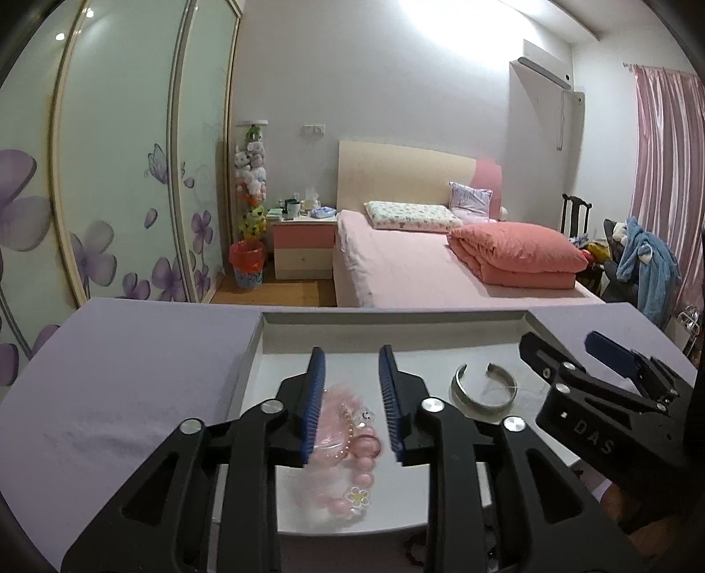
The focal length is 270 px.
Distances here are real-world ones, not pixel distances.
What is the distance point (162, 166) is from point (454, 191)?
6.647 feet

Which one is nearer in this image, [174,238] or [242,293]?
[174,238]

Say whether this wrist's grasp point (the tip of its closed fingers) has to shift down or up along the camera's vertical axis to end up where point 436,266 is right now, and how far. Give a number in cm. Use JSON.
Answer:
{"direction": "up", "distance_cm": 13.5}

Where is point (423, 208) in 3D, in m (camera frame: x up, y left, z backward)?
(0.576, -0.533, -1.914)

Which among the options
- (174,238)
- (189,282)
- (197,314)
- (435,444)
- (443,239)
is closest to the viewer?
(435,444)

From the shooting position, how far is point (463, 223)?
1.805 metres

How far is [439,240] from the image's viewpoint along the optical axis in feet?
5.360

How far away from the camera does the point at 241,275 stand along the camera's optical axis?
5.908 ft

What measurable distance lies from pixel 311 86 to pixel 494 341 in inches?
84.57

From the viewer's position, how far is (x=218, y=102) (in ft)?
4.674

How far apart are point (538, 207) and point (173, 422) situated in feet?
10.233

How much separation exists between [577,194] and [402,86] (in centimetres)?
220.1

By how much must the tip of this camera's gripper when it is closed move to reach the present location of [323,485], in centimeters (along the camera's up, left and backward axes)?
(-9.5, 1.8, -1.2)

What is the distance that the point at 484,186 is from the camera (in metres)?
2.063

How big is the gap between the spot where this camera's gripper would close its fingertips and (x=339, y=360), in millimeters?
137

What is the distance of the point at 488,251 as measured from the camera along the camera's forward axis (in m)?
1.130

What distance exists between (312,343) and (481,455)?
22.9cm

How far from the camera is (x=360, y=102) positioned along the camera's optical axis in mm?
1753

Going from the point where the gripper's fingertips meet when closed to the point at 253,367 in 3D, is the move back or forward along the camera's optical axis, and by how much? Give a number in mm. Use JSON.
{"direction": "forward", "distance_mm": 93}

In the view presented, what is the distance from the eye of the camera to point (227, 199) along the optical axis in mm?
1871

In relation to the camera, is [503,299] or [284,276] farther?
[284,276]

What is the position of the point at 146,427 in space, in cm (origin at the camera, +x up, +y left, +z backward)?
(-11.8, 17.1, -15.6)

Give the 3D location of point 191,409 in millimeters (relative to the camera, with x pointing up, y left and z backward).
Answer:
(-105, 137, -186)

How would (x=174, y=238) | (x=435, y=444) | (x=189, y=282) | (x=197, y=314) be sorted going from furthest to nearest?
1. (x=189, y=282)
2. (x=174, y=238)
3. (x=197, y=314)
4. (x=435, y=444)

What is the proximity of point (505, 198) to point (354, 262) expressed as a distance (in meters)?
1.864

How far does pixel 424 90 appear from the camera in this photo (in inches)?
68.19

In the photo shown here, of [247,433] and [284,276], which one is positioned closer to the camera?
[247,433]
